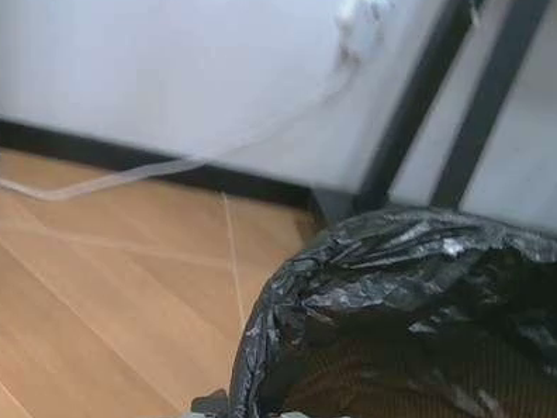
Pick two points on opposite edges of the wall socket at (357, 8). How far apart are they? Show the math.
True span ≈ 7.5 cm
Edge pixels: (341, 2), (386, 19)
Apparent span = √((386 - 341)² + (19 - 2)²) = 48 px
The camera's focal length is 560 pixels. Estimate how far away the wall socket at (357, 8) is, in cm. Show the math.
Distance from the camera = focal length · true span / apparent span = 560 · 7.5 / 48 = 87.5 cm
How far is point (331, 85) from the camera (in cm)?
95.0
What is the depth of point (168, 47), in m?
0.905
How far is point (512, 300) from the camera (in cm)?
24.5
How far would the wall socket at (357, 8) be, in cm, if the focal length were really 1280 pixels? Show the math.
Distance from the camera = focal length · true span / apparent span = 1280 · 7.5 / 48 = 200.0 cm
